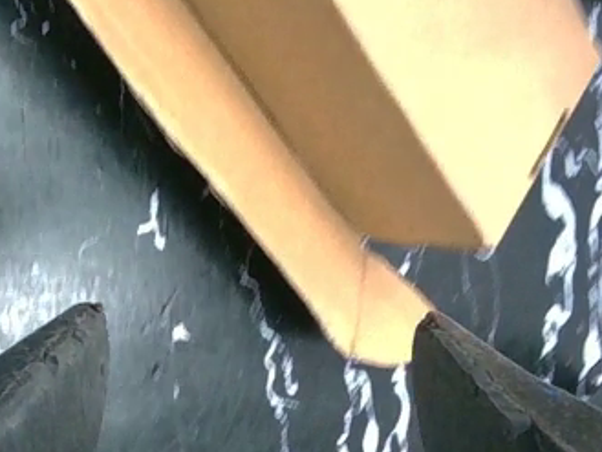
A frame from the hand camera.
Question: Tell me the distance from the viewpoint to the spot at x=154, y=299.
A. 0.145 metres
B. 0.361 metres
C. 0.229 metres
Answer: C.

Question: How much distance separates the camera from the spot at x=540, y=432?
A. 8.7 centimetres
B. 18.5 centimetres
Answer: A.

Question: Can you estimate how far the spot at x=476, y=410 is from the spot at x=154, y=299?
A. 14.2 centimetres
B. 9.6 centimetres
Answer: A.

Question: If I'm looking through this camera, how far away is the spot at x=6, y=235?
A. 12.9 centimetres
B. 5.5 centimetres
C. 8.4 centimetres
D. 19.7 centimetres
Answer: D.

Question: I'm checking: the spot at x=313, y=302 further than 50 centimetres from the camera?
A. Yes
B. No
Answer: B.

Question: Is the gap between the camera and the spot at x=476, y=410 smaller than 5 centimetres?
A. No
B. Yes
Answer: A.

